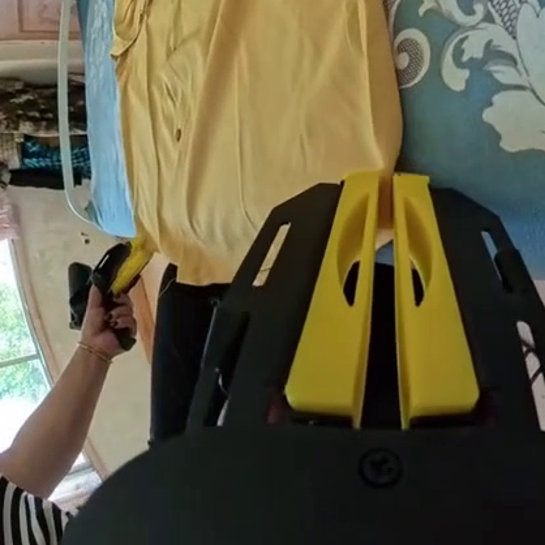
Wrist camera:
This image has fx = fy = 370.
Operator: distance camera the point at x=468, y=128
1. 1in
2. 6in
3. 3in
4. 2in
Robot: 2
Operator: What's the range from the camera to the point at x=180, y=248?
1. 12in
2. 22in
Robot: 2
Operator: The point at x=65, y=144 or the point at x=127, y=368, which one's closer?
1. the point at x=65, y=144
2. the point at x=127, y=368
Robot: 1
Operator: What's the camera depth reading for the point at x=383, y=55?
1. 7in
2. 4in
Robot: 1
